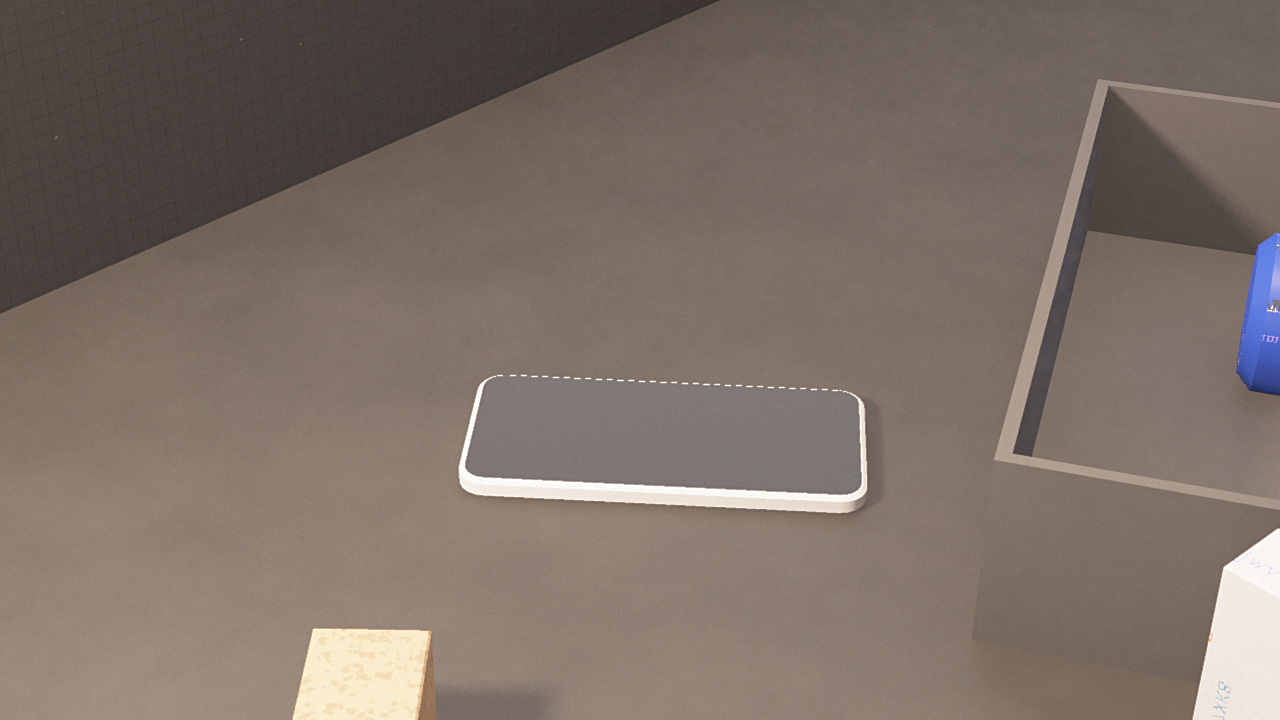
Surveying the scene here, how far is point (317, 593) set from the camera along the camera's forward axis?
73.0 cm

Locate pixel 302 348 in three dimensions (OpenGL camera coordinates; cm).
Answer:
(-13.9, 0.5, -86.3)

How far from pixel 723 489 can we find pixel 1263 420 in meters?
0.221

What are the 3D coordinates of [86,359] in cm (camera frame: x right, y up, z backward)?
(-22.6, 0.0, -85.5)

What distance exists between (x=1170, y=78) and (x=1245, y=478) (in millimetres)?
363

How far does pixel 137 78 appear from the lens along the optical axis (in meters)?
1.040

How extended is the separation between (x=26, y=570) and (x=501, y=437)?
0.179m

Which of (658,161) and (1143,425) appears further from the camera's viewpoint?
(658,161)

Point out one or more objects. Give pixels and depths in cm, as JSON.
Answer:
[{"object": "phone", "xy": [666, 444], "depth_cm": 79.4}]

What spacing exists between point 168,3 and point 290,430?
318mm

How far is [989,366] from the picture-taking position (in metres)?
0.857

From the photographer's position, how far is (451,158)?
39.67 inches

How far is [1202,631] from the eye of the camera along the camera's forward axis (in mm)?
684

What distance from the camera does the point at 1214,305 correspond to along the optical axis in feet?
2.933

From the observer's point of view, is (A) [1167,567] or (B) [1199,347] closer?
(A) [1167,567]

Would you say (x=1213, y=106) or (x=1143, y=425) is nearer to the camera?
(x=1143, y=425)

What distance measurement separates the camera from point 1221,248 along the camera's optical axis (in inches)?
36.76

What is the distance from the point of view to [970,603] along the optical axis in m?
0.729
